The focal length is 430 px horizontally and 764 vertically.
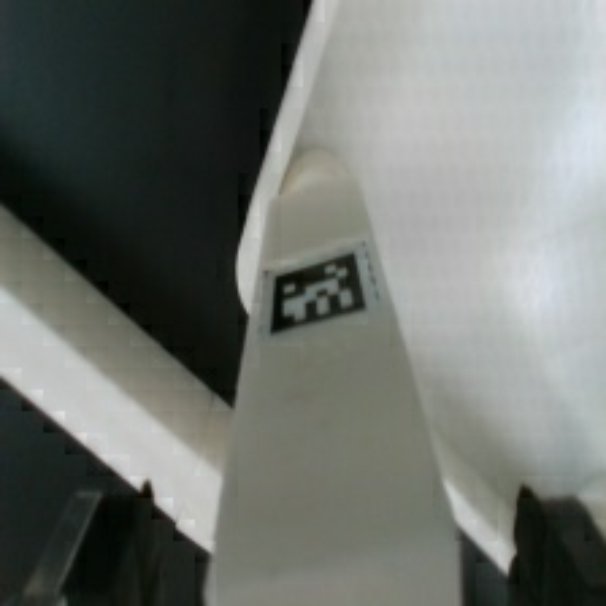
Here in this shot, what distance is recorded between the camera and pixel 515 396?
197mm

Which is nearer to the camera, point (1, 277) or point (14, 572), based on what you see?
point (1, 277)

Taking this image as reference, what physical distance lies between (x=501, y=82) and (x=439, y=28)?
28 mm

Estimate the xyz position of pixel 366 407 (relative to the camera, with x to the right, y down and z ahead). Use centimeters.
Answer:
(1.0, 1.0, 6.9)

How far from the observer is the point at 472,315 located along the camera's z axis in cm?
18.8

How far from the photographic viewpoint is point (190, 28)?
16.3 cm

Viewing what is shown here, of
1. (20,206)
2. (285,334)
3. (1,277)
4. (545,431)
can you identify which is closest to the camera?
(285,334)

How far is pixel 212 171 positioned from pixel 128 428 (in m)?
0.065

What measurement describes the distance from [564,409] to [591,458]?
2.2cm

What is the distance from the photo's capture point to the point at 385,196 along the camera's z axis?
0.581ft

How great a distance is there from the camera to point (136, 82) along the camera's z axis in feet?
0.549

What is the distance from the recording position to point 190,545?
0.212 m

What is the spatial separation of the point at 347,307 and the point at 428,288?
0.104m

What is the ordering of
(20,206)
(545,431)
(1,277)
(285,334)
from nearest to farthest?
(285,334) < (1,277) < (20,206) < (545,431)

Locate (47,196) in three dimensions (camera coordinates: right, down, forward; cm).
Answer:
(-10.7, -2.4, 17.6)

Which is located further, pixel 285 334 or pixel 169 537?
pixel 169 537

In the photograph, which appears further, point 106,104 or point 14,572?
point 14,572

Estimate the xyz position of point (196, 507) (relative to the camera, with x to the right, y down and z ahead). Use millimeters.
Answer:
(-44, 47, 170)

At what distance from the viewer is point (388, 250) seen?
7.16 inches

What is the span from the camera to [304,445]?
66 mm

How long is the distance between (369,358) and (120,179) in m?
0.135

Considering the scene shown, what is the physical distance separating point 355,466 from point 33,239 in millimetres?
166

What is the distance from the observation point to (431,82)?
0.551ft
